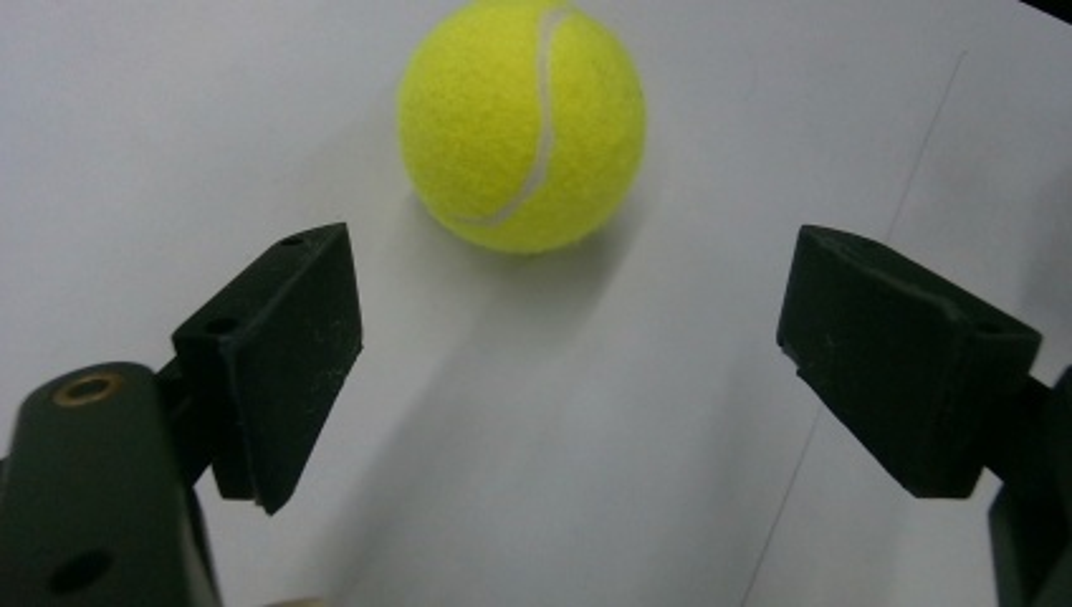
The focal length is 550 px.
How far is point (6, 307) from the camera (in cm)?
14.3
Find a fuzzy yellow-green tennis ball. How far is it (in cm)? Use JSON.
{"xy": [519, 94], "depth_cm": 12.1}
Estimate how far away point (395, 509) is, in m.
0.133
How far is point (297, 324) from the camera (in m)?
0.081
